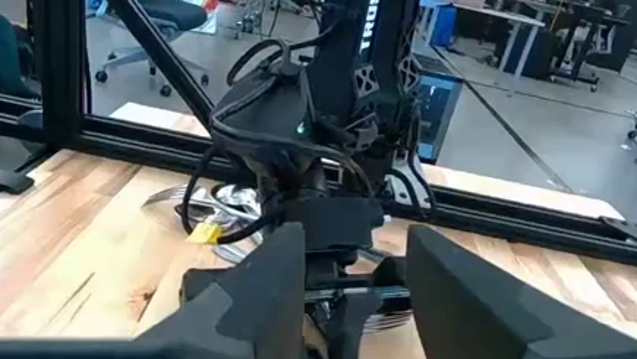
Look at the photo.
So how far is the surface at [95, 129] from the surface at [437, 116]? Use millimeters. 2097 mm
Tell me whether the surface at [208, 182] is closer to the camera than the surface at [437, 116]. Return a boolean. true
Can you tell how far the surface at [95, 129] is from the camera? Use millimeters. 571 mm
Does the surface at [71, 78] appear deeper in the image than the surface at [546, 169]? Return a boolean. false
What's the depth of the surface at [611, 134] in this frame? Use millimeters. 3965 mm
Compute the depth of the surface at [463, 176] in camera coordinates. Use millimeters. 698 mm
